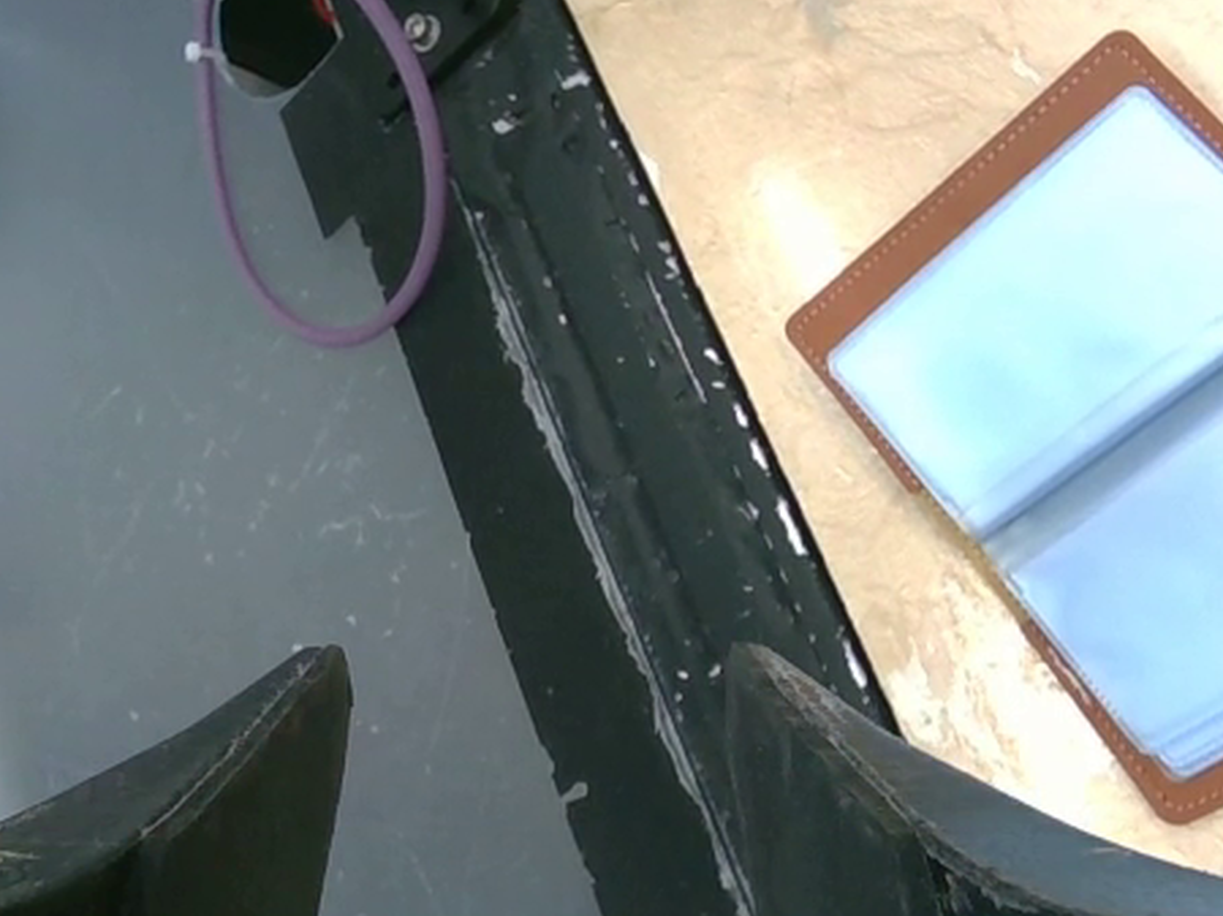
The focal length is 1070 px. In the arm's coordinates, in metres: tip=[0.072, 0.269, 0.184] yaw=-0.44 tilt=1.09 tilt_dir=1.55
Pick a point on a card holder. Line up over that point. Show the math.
Card holder: at (1107, 346)
Going straight down, the gripper lands at: (930, 639)
Offset right in the image ≈ 0.048 m
Offset up in the image ≈ 0.069 m
Image right, in the arm's axes = (cos(yaw), sin(yaw)) = (cos(-0.44), sin(-0.44)) = (0.905, -0.426)
Image up, in the arm's axes = (-sin(yaw), cos(yaw)) = (0.426, 0.905)
Move = offset right × image right + offset up × image up = 0.048 × (0.905, -0.426) + 0.069 × (0.426, 0.905) = (0.073, 0.042) m
Goal = tip + move = (0.072, 0.269) + (0.073, 0.042) = (0.145, 0.311) m
Distance to move = √(0.073² + 0.042²) = 0.084 m
Lined up to begin with (within 0.02 m)? 0.084 ≥ 0.02, so no
